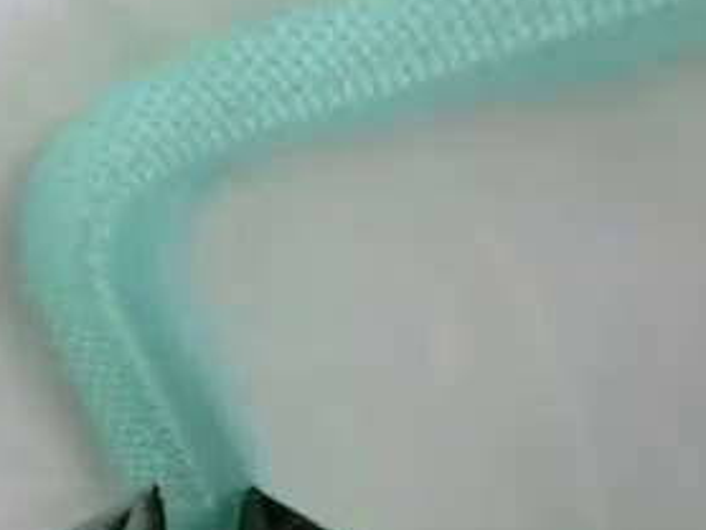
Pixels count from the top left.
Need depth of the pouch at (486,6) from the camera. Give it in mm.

126 mm.

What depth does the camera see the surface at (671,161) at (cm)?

13.6 cm.

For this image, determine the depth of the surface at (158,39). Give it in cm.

13.1 cm.

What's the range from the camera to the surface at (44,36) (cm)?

13.0 cm.

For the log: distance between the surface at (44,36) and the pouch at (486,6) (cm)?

4.9 cm.

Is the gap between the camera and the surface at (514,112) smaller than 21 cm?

Yes.

